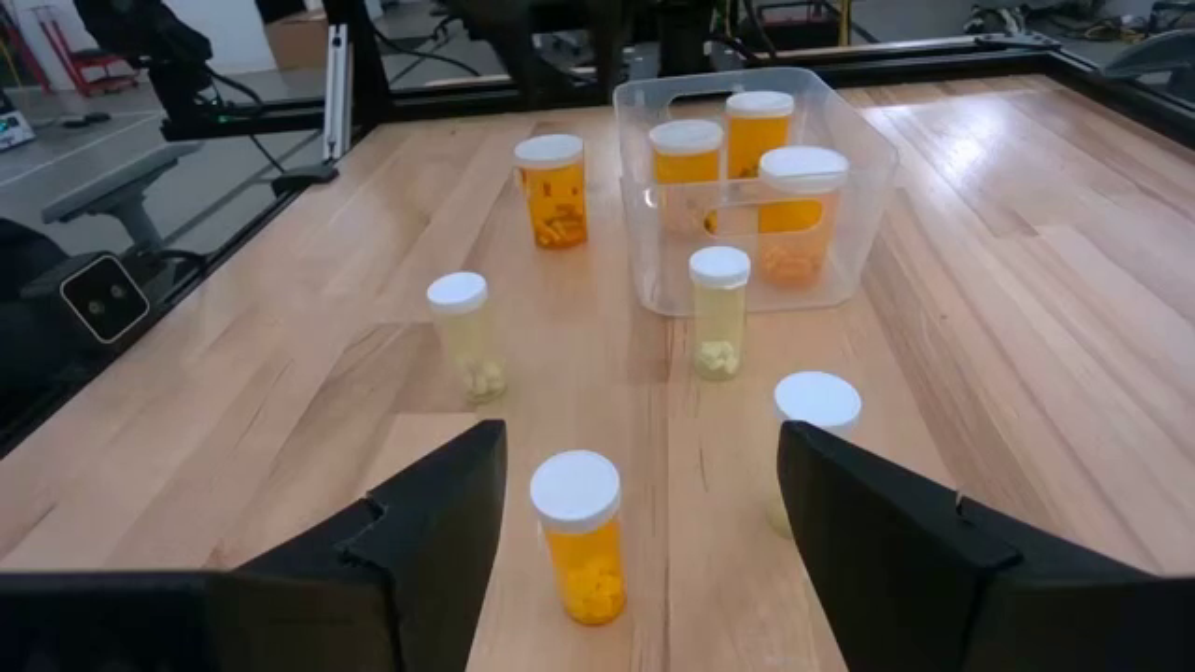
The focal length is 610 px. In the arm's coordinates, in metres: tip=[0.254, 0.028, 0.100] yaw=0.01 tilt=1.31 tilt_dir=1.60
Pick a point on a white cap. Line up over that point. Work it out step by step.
White cap: pixel (574, 482)
Going straight down, the gripper lands: below the image
Gap right in the image: about -0.021 m
Gap up in the image: about 0.034 m
Image right, in the arm's axes = (cos(yaw), sin(yaw)) = (cos(0.01), sin(0.01)) = (1.000, 0.010)
Image up, in the arm's axes = (-sin(yaw), cos(yaw)) = (-0.010, 1.000)
Move = gap right * image right + gap up * image up = -0.021 * (1.000, 0.010) + 0.034 * (-0.010, 1.000) = (-0.021, 0.034) m
Target = tip + move = (0.254, 0.028) + (-0.021, 0.034) = (0.233, 0.062) m
Length of the move = sqrt((-0.021)^2 + 0.034^2) = 0.040 m
Lined up before the move (within 0.02 m)? 0.040 >= 0.02, so no
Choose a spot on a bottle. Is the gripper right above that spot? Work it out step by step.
Bottle: pixel (458, 292)
Going straight down, the gripper lands: below the image
Gap right in the image: about -0.075 m
Gap up in the image: about 0.149 m
Image right, in the arm's axes = (cos(yaw), sin(yaw)) = (cos(0.01), sin(0.01)) = (1.000, 0.010)
Image up, in the arm's axes = (-sin(yaw), cos(yaw)) = (-0.010, 1.000)
Move = gap right * image right + gap up * image up = -0.075 * (1.000, 0.010) + 0.149 * (-0.010, 1.000) = (-0.076, 0.148) m
Target = tip + move = (0.254, 0.028) + (-0.076, 0.148) = (0.178, 0.176) m
Length of the move = sqrt((-0.076)^2 + 0.148^2) = 0.166 m
Lined up (within 0.02 m)? 0.166 >= 0.02, so no
